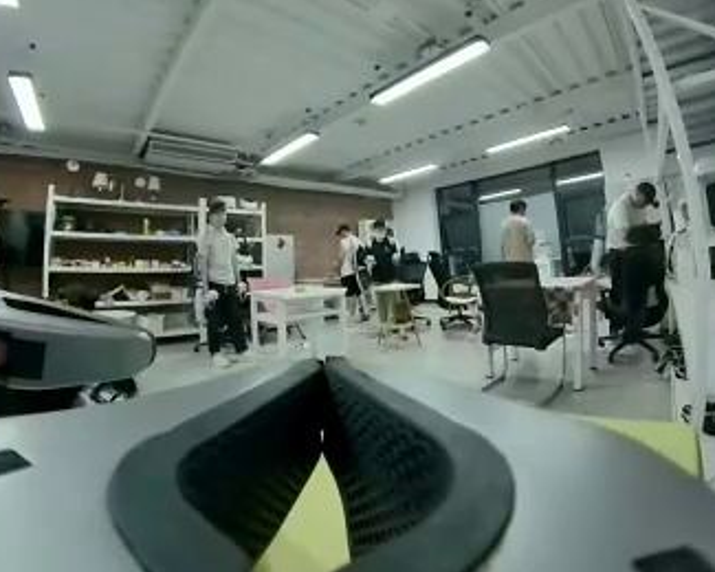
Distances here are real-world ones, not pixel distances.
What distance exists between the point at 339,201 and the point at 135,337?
568.7 centimetres

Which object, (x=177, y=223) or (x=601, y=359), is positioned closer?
(x=601, y=359)

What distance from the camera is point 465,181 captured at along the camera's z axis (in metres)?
5.113

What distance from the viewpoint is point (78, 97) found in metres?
2.460

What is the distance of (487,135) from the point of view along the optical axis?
4.298m

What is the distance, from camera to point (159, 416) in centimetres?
7.2

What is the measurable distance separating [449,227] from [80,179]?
5.463 metres

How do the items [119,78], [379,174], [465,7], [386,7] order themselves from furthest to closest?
[379,174]
[119,78]
[465,7]
[386,7]

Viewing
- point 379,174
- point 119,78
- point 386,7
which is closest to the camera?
point 386,7

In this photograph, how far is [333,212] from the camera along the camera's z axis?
5.571 meters

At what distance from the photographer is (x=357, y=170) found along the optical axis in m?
5.091

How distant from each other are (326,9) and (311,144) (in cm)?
274.9

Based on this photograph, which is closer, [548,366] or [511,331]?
[511,331]

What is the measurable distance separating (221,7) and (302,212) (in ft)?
12.740

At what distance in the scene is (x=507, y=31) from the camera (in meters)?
1.981

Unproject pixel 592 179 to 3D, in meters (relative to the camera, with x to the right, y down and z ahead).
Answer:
(3.575, -1.399, 4.323)

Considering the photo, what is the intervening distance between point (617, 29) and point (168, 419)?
12.663 ft

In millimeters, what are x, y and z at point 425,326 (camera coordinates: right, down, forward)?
(971, 595, 4871)

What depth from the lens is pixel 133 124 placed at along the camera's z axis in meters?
3.266

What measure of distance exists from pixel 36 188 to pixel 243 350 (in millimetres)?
3458

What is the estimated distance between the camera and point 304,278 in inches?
211.32

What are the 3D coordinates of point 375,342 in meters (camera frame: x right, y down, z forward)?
(0.215, 0.686, 4.165)

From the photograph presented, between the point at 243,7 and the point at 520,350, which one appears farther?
the point at 520,350
